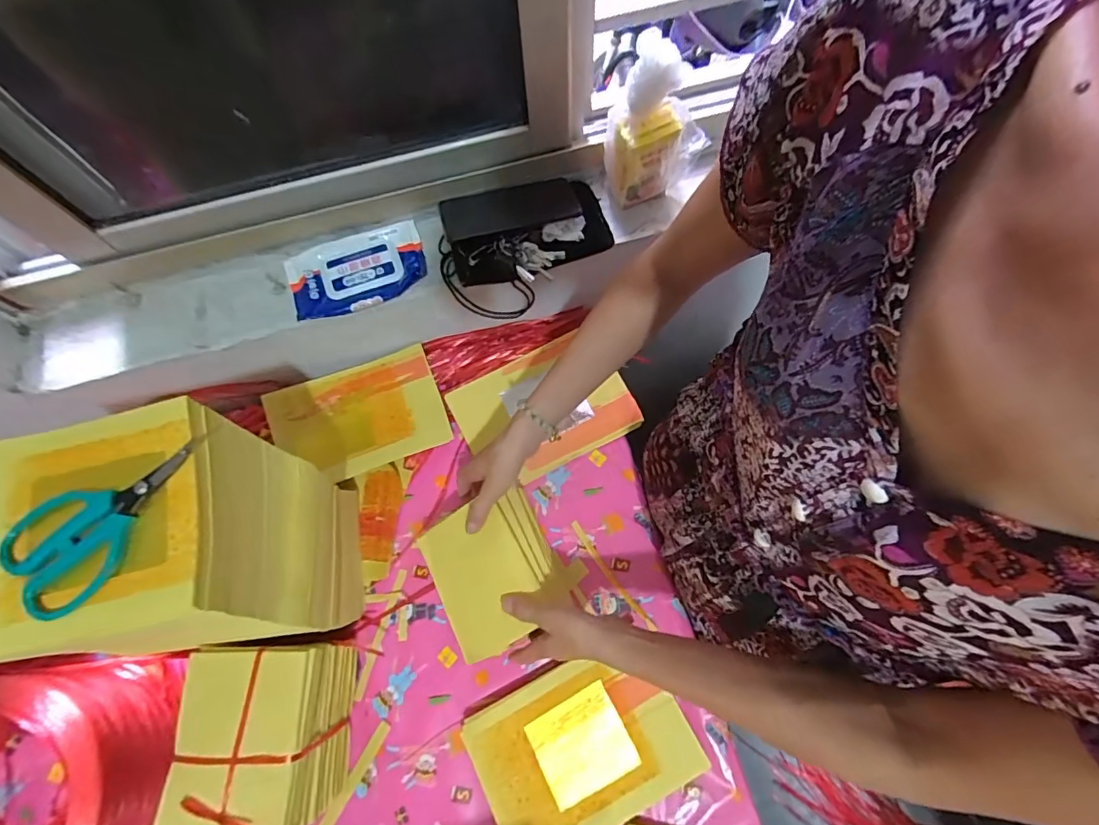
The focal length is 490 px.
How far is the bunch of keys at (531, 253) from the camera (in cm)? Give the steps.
Edges: (468, 265), (582, 233)
Physical size ≈ 14.6 cm
Size in the image = √((582 - 468)² + (265 - 233)²) = 118 px
Distance = focal length · physical size / size in the image = 490 · 14.6 / 118 = 60.6 cm
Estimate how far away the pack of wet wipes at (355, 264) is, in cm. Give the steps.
Edges: (289, 288), (423, 249)
Physical size ≈ 17.7 cm
Size in the image = √((423 - 289)² + (288 - 249)²) = 140 px
Distance = focal length · physical size / size in the image = 490 · 17.7 / 140 = 62.0 cm
